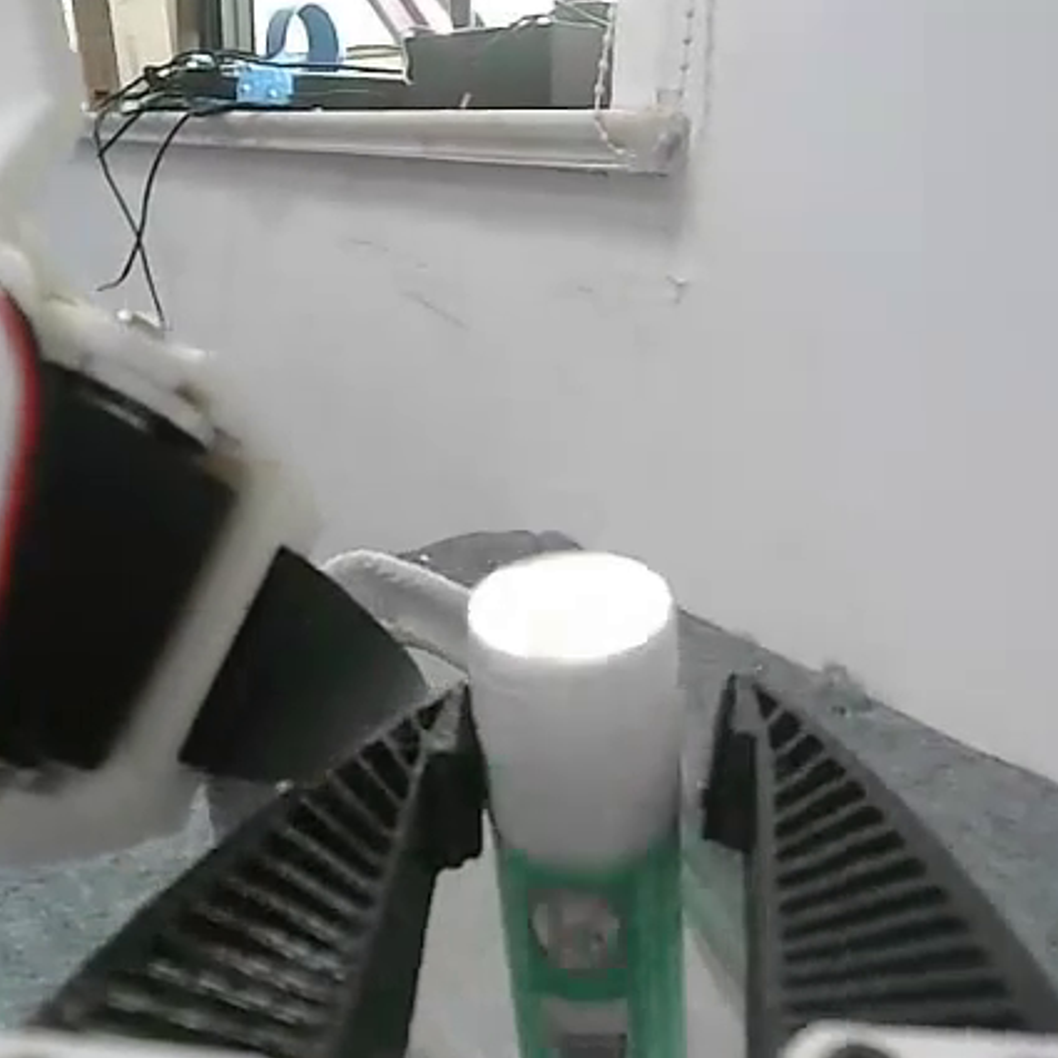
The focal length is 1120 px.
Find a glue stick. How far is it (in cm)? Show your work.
Pixel: (571, 628)
Edge pixels: (493, 829), (677, 815)
Size in the image = √((677 − 493)² + (829 − 815)²) = 185 px
Physical size ≈ 2.0 cm
Depth = focal length × physical size ÷ size in the image = 1120 × 2.0 ÷ 185 = 12.1 cm
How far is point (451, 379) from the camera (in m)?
0.884
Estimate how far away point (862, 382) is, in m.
0.570
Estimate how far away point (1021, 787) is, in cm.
49.9
